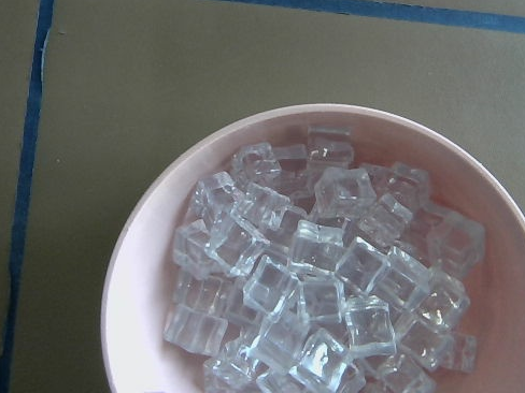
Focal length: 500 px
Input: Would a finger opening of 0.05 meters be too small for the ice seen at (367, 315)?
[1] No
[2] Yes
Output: 1
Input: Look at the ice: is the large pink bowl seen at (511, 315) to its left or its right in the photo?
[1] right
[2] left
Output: 1
